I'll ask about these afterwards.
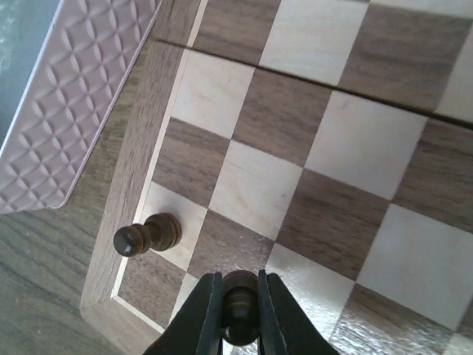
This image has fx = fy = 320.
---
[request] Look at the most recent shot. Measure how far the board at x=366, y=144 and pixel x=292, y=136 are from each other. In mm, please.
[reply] about 26 mm
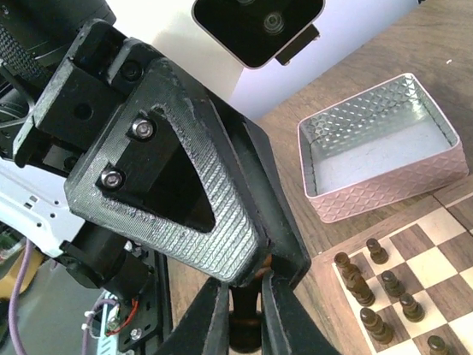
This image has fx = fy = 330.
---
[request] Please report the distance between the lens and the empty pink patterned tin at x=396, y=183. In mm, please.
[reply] about 362 mm
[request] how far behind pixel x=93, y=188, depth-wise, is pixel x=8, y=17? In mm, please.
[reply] about 42 mm
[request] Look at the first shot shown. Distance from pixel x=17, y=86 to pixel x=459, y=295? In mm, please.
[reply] about 267 mm
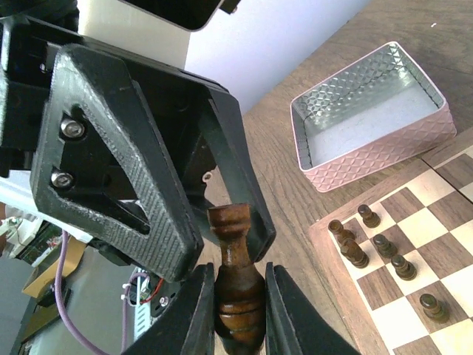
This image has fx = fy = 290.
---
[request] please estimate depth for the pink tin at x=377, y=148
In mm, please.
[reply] about 328 mm
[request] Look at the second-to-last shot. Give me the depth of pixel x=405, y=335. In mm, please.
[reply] about 263 mm
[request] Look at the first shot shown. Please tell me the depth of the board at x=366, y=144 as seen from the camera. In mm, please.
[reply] about 105 mm
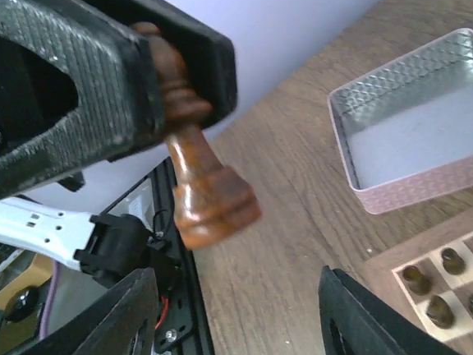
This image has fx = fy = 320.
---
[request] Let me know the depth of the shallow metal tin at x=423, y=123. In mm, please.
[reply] about 382 mm
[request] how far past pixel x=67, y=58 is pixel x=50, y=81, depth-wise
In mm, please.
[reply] about 37 mm
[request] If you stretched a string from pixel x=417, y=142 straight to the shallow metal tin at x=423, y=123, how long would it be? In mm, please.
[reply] about 29 mm
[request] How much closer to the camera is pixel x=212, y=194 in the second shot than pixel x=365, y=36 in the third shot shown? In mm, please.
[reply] 448 mm
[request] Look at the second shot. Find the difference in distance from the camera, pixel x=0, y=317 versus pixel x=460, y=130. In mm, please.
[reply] about 326 mm
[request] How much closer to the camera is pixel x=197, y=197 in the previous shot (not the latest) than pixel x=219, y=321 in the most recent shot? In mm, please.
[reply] 256 mm
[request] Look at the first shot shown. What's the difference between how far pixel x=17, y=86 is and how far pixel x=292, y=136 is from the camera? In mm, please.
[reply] about 100 mm
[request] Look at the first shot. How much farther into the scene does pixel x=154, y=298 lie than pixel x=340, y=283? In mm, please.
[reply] about 34 mm
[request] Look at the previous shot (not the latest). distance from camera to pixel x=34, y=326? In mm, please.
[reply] about 770 mm
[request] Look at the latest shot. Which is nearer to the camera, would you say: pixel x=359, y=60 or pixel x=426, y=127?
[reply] pixel x=426, y=127
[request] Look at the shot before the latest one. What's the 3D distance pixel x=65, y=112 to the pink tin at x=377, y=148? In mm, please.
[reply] about 320 mm
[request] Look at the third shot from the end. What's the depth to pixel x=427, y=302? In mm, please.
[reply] about 270 mm
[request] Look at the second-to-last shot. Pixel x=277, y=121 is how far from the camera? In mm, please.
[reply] about 568 mm
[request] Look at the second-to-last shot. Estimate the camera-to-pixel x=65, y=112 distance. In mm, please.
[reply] about 96 mm
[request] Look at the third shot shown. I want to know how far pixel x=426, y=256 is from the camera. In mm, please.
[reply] about 245 mm
